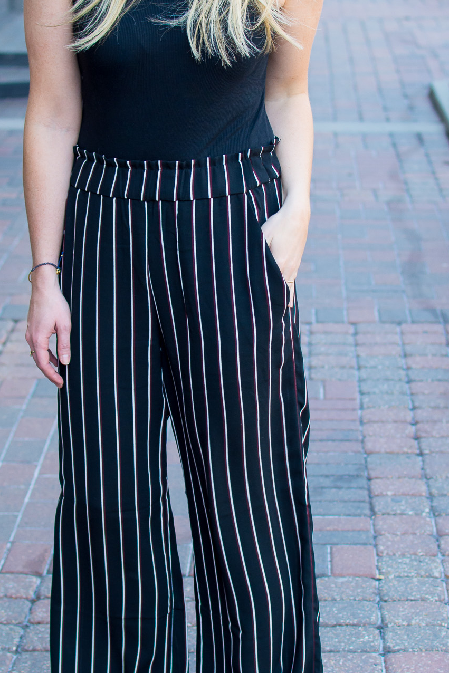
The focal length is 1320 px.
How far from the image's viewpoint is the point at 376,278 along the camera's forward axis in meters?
5.45

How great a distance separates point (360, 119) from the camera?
8128mm

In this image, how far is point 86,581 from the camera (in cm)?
250

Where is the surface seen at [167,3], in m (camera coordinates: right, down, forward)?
(-0.09, -0.55, 2.17)

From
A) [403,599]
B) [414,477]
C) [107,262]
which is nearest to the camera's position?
[107,262]

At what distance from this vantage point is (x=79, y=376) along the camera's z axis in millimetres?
2347

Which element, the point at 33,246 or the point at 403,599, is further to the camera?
the point at 403,599

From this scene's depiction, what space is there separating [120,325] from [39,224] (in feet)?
0.77

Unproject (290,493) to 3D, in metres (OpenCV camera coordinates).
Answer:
(0.12, 0.29, 2.46)

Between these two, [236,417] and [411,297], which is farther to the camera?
[411,297]

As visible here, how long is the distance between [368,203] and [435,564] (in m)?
3.28

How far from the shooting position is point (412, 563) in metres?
3.40

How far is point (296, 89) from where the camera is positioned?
2412 millimetres

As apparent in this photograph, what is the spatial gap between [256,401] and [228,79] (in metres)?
0.57

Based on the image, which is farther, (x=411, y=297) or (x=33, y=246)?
(x=411, y=297)

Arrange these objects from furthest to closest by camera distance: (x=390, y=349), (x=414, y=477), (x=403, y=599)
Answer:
1. (x=390, y=349)
2. (x=414, y=477)
3. (x=403, y=599)

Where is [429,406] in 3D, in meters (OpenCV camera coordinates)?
(0.66, 0.23, 4.31)

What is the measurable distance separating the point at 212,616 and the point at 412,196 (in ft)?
14.0

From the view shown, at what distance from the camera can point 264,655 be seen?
2.49m

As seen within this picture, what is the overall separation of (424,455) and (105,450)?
1819mm

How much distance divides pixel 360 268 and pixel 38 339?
3.36 meters

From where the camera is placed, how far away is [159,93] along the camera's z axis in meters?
2.19

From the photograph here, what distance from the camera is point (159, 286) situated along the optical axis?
2286 millimetres
